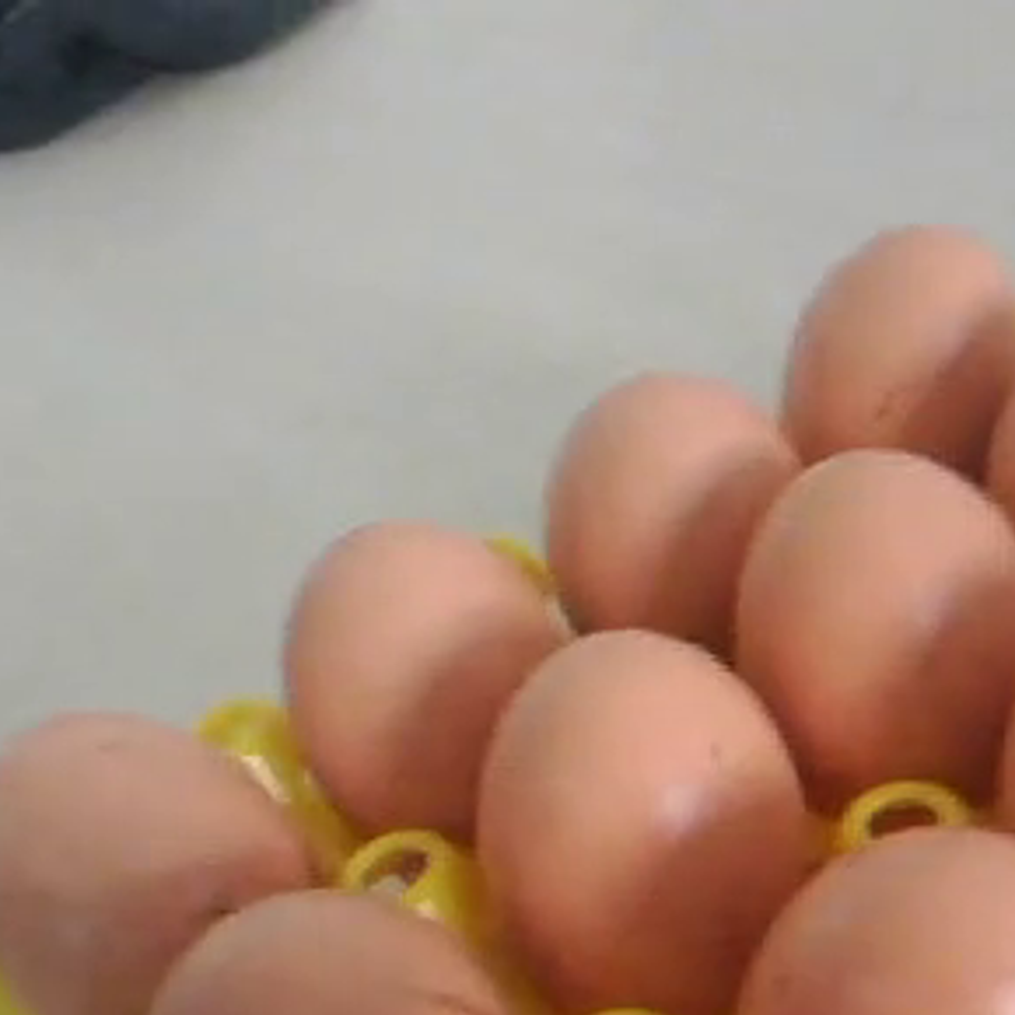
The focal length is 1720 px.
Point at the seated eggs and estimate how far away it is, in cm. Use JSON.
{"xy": [894, 614], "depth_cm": 22.1}
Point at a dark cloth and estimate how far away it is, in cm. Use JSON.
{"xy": [26, 64], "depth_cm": 59.4}
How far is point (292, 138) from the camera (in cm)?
57.4
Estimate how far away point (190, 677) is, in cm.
35.6
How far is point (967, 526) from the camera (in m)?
0.226
